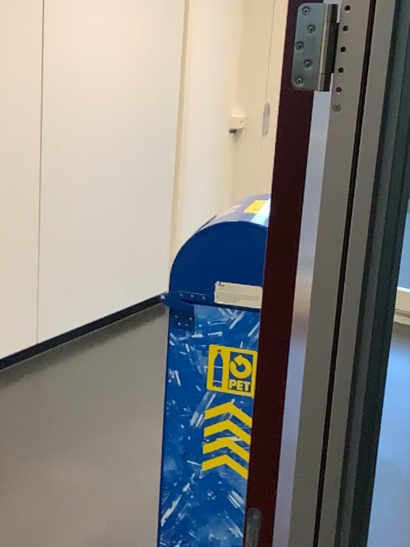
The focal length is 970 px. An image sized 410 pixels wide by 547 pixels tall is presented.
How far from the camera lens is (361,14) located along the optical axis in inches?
52.1

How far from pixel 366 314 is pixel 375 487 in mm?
2201

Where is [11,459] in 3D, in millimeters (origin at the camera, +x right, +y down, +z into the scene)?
(-685, 661, 3395)

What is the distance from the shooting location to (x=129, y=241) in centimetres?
490

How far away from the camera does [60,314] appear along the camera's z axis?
4.52m

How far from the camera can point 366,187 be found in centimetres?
139

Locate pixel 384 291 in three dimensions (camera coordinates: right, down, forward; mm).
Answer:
(260, 26, 1442)

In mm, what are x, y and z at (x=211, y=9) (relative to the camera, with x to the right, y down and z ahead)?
(32, -1355, 4972)

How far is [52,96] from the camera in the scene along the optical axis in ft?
13.5

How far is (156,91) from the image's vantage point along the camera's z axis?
483 cm

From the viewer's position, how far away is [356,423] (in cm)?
144

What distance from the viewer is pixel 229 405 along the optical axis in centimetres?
254

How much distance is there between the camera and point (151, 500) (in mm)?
3171
